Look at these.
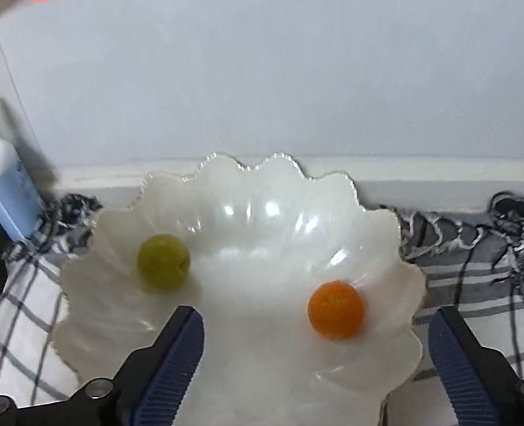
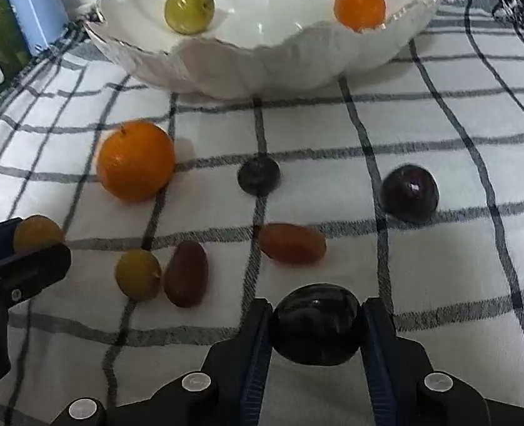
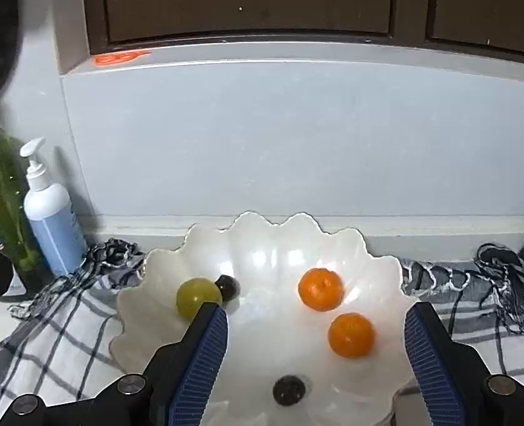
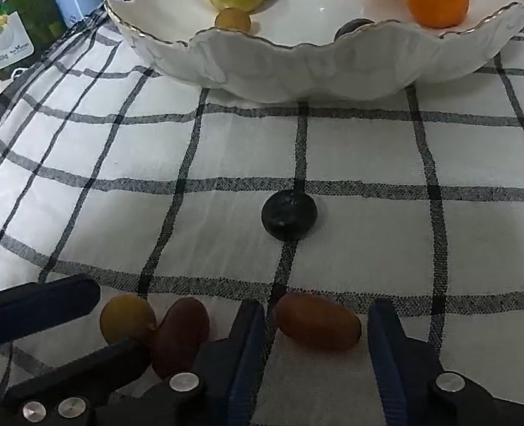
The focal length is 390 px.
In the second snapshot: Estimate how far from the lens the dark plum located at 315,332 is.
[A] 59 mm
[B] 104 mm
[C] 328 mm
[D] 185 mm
B
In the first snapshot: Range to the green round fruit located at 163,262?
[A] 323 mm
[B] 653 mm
A
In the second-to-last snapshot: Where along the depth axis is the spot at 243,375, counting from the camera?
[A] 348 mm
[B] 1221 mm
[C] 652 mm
A
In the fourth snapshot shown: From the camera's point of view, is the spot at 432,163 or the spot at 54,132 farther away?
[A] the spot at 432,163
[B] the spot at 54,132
B
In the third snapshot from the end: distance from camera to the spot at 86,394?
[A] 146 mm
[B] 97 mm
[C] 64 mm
A
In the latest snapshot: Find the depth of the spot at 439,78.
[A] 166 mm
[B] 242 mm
A
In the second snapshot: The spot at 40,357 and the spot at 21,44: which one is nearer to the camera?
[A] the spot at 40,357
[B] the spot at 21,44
A
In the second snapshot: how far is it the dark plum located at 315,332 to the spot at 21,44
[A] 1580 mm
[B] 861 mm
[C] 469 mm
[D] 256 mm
C
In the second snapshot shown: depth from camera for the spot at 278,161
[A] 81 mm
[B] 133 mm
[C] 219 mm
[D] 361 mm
C
